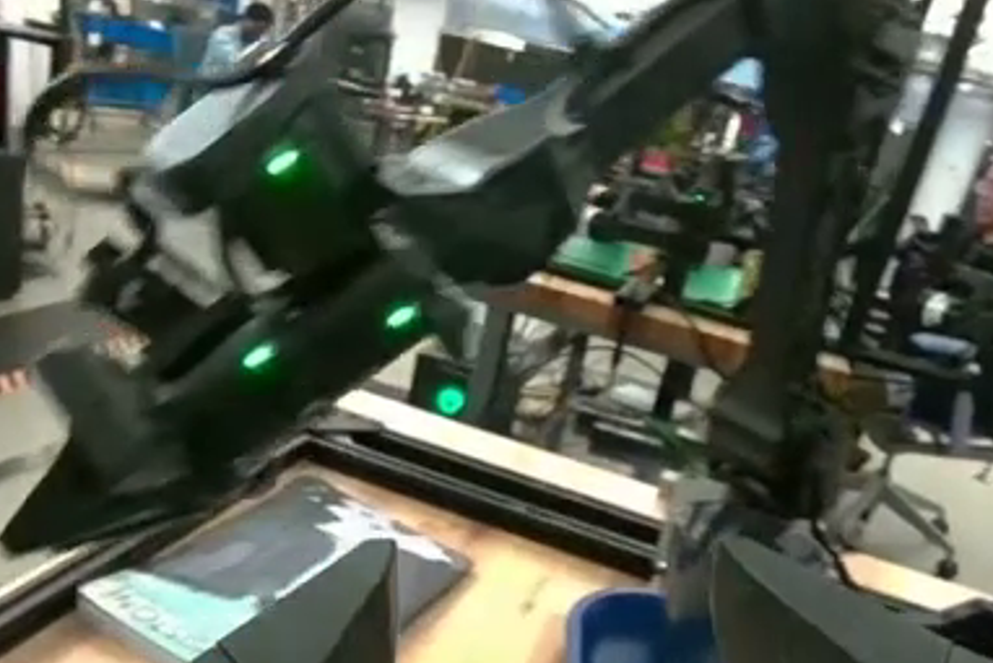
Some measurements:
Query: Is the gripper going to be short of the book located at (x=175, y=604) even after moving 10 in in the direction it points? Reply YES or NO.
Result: YES
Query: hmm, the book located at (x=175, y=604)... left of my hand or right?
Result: Going by the photo, left.
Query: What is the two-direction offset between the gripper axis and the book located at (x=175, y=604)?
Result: Go 7.5 in to the left and 7.9 in down.
